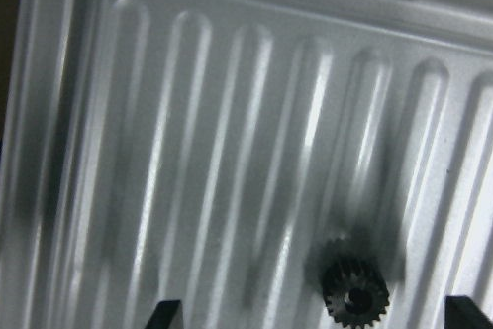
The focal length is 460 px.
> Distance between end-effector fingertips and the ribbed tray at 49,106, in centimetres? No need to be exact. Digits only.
11
